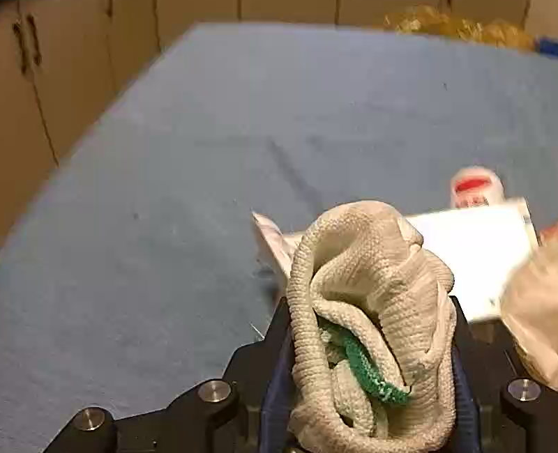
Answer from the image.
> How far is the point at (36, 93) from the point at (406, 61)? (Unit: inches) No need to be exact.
38
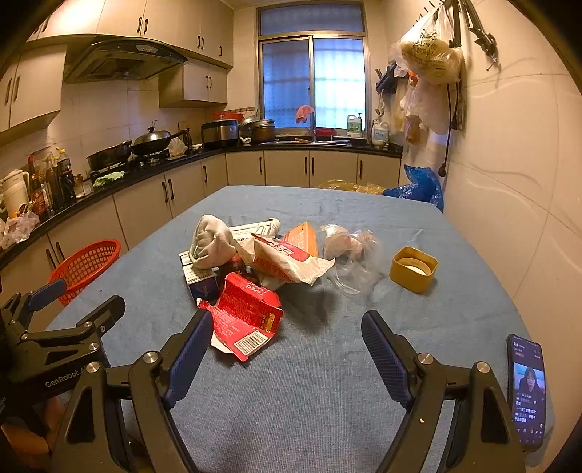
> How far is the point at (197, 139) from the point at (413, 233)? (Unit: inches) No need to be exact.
90
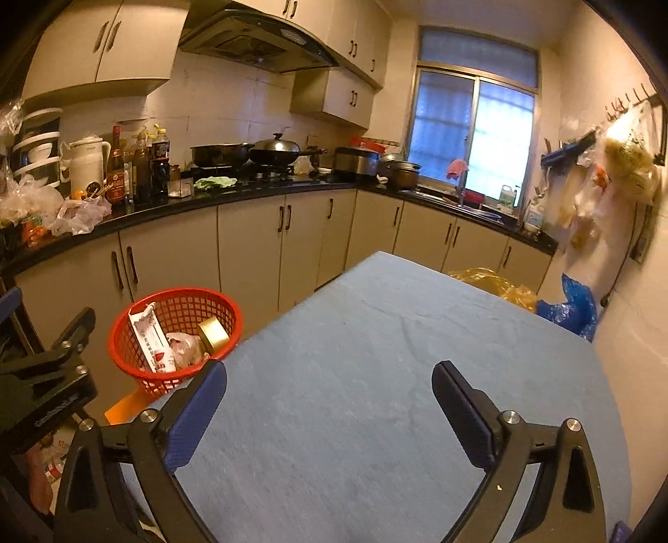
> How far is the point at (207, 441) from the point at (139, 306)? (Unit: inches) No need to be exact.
11
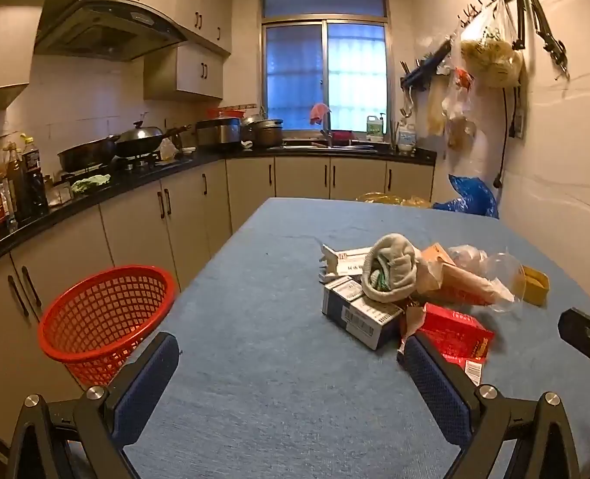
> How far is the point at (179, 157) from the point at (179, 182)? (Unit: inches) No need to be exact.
21
